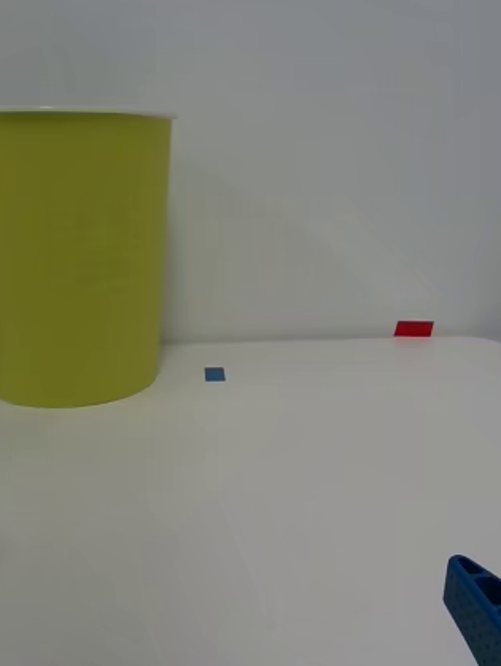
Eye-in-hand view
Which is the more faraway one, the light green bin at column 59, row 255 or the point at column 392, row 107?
The point at column 392, row 107.
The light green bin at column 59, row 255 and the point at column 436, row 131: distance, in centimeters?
About 41.9 centimetres.
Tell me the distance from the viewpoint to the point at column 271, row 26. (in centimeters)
About 62.4 centimetres.
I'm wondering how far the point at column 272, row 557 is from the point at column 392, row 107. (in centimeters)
About 49.9 centimetres.
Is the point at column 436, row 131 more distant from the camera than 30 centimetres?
Yes.
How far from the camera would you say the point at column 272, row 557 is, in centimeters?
About 32.8 centimetres.
